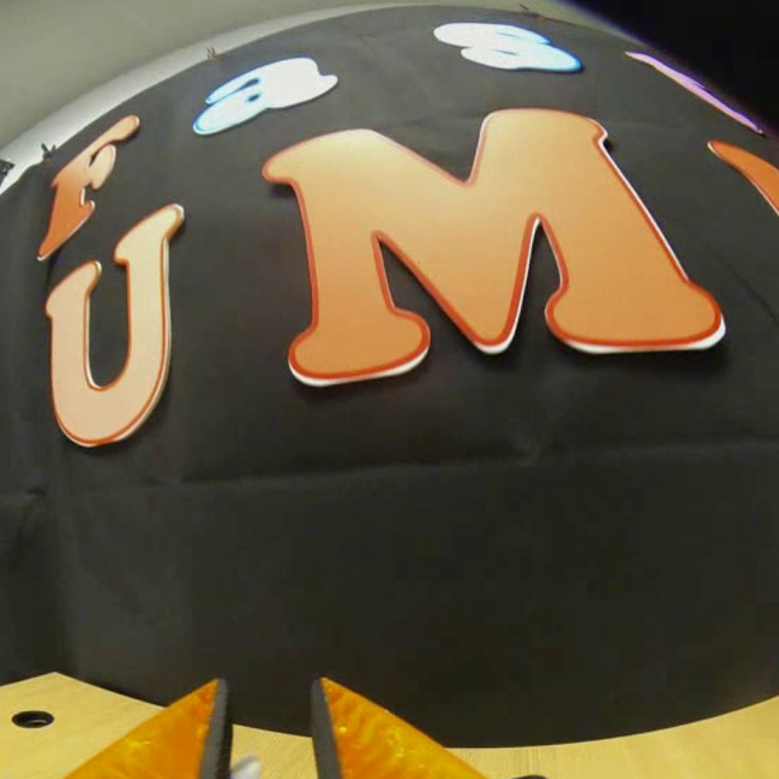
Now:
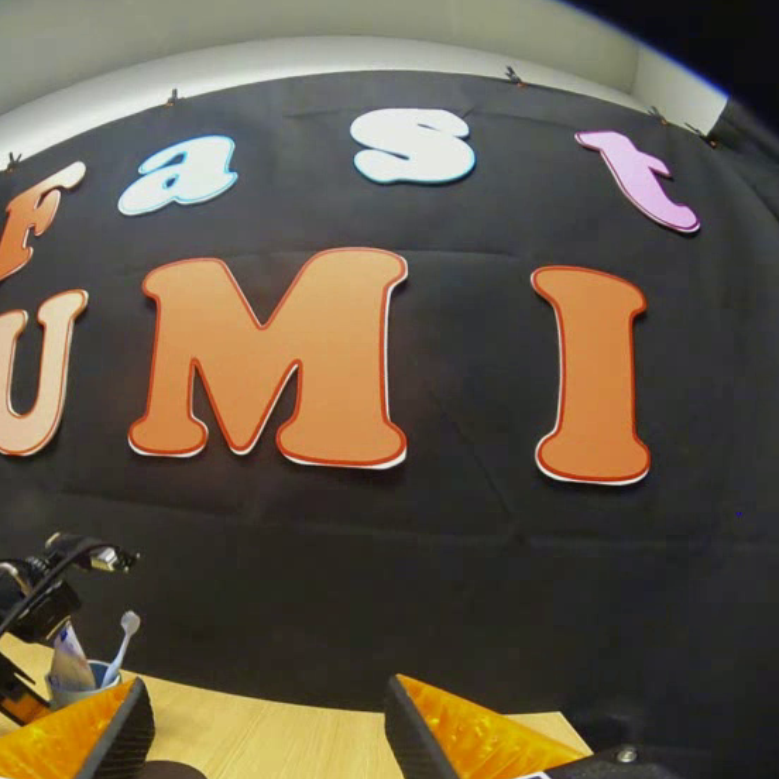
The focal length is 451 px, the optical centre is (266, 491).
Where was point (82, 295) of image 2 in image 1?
[174, 210]
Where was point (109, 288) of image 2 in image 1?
[209, 198]
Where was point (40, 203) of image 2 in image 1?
[92, 162]
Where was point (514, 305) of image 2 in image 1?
[714, 172]
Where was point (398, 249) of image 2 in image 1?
[576, 113]
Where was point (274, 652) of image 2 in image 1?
[574, 687]
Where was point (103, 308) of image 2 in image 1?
[209, 215]
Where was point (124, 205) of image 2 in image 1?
[203, 127]
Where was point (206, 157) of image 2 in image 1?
[286, 73]
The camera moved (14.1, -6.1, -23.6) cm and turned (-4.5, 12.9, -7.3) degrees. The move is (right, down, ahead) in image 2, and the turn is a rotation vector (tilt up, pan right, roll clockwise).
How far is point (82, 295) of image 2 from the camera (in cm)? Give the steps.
Same point in image 1: (174, 210)
Lens distortion: too large to triangulate
Estimated depth: about 59.8 cm
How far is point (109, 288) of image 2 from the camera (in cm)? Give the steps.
Same point in image 1: (209, 198)
Lens distortion: too large to triangulate
Estimated depth: about 58.3 cm
